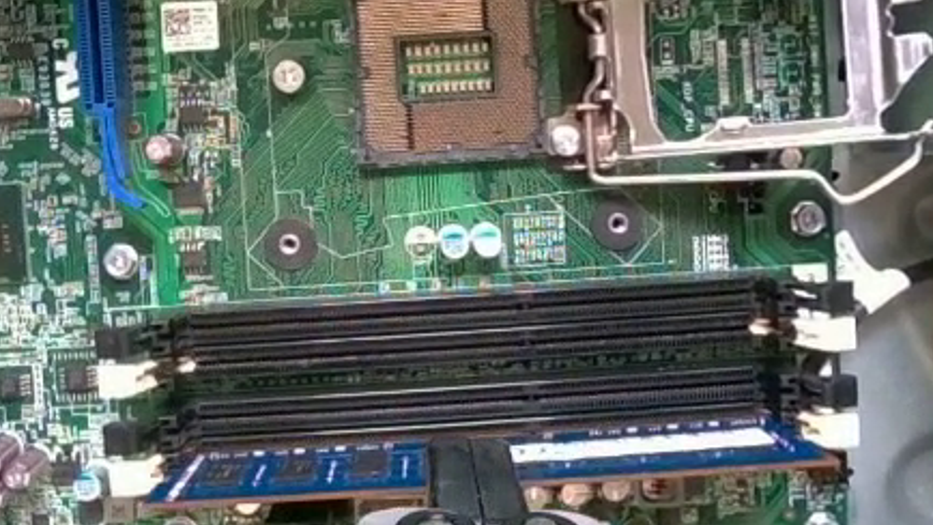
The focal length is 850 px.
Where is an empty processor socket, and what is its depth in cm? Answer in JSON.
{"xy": [446, 67], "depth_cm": 19.2}
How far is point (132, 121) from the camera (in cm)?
19.4
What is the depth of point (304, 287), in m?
0.20
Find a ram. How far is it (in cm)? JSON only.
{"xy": [293, 472], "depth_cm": 17.7}
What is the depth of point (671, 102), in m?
0.19
